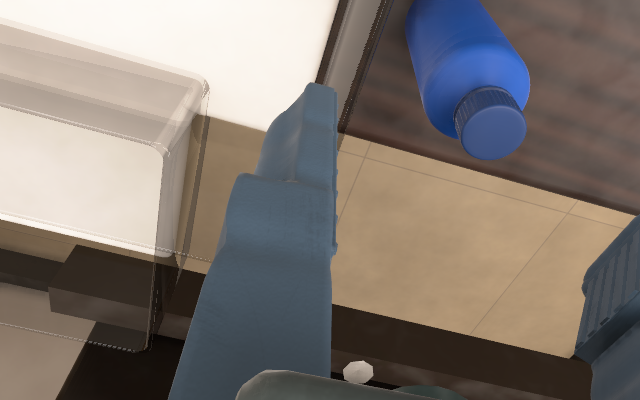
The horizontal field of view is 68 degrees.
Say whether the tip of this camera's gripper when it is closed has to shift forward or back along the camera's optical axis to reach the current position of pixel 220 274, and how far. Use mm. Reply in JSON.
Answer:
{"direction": "back", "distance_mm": 77}

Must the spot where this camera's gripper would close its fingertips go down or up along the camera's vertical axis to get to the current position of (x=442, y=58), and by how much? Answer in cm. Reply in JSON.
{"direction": "up", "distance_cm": 3.7}

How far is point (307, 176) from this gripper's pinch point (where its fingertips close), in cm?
5.1

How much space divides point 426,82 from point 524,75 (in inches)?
1.51

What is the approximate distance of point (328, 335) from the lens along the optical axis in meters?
0.069

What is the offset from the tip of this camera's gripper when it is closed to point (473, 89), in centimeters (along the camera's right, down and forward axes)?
(5.7, -2.2, 3.2)

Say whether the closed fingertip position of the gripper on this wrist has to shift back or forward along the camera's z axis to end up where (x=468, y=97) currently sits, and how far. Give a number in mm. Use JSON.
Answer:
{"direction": "forward", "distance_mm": 33}

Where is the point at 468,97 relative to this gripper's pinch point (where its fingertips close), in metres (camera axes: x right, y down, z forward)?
(0.055, -0.019, 0.033)

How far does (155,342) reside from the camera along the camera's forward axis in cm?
50.2

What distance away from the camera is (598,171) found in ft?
1.095

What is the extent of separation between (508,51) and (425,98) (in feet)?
0.119

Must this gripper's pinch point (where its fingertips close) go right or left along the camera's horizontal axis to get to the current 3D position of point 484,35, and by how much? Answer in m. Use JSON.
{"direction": "right", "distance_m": 0.066}

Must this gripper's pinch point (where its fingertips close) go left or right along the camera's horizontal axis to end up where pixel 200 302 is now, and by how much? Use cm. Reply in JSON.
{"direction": "left", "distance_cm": 1.9}

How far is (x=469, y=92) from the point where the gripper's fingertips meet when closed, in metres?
0.067

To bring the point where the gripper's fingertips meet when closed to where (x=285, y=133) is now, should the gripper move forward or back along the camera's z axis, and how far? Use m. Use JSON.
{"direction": "back", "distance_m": 0.025}

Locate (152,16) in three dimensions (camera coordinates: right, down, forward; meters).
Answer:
(-0.093, -0.102, 0.263)

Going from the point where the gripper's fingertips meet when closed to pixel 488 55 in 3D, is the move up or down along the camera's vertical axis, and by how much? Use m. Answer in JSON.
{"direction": "up", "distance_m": 0.036}

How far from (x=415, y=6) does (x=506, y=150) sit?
0.121m

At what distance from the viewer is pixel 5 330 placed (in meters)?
1.405

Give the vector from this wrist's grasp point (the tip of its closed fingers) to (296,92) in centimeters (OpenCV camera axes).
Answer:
(-1.6, -4.4, 13.7)
